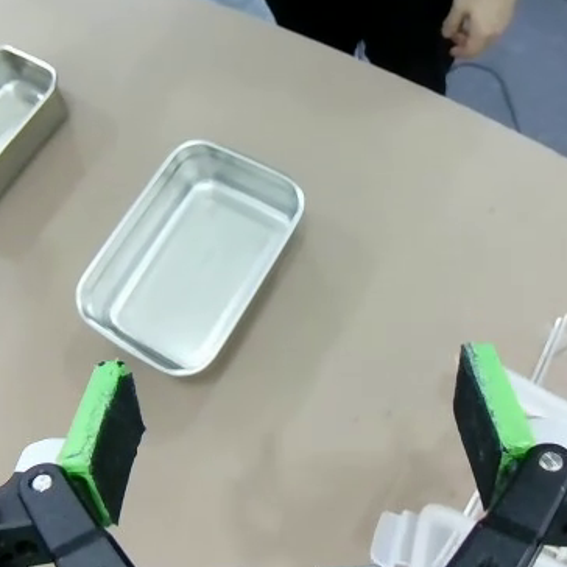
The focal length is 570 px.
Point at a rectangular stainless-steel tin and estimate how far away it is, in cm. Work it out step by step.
Location: (173, 278)
Edge pixels: (126, 214), (254, 294)
Apparent span = √((254 - 126)² + (294 - 214)²) = 151 px
Actual span ≈ 13.0 cm
Depth = focal length × actual span / apparent span = 570 × 13.0 / 151 = 49.1 cm
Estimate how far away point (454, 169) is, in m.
0.522
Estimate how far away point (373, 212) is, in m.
0.508
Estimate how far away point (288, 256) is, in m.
0.495
